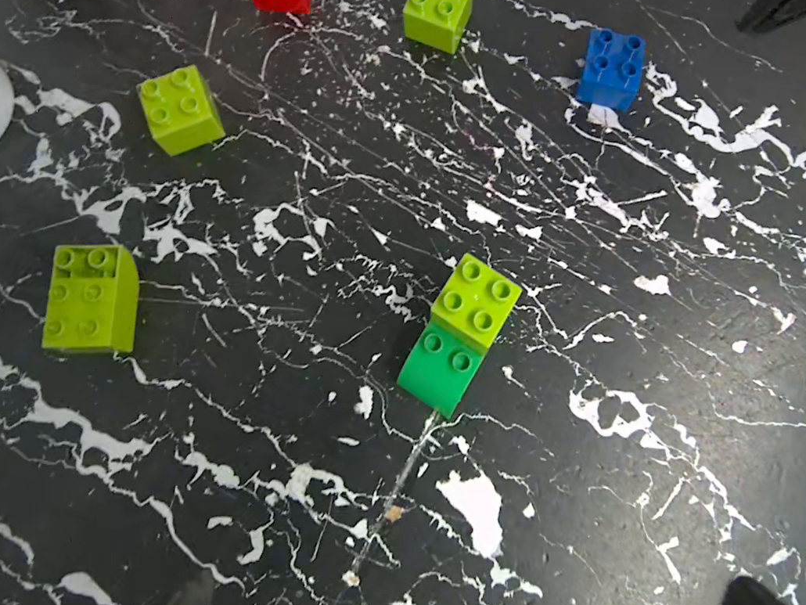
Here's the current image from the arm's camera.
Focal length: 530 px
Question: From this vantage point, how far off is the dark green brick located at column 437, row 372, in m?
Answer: 0.253 metres

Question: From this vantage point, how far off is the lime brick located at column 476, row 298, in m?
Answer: 0.241 metres

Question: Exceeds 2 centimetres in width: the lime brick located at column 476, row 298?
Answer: Yes

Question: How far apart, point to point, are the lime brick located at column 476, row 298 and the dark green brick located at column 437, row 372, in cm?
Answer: 4.0 centimetres

